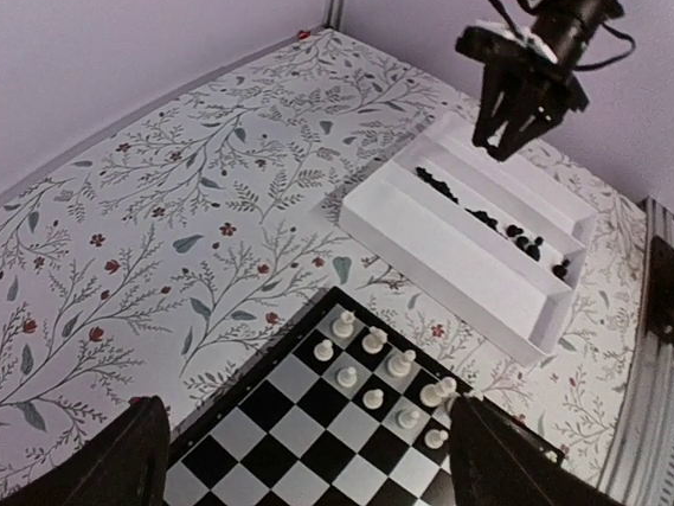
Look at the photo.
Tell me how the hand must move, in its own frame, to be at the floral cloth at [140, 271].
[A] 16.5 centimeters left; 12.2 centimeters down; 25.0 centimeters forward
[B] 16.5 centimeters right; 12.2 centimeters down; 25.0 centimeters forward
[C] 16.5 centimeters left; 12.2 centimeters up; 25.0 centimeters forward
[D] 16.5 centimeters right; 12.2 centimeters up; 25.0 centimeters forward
A
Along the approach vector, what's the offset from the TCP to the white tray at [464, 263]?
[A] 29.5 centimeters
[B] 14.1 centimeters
A
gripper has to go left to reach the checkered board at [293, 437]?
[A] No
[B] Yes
B
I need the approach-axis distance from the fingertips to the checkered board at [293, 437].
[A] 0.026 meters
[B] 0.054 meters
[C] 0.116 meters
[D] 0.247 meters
C
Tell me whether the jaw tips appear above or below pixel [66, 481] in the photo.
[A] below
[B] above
B
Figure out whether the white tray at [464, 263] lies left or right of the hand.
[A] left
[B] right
B
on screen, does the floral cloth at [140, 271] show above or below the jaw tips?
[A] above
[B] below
A
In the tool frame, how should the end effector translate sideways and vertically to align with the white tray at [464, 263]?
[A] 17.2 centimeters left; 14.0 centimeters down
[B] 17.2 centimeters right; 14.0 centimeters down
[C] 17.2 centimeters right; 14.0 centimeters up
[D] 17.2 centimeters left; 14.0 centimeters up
B
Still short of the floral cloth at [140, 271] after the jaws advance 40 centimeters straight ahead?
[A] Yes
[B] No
B
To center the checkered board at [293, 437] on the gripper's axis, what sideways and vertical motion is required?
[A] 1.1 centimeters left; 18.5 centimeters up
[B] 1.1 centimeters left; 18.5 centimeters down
B
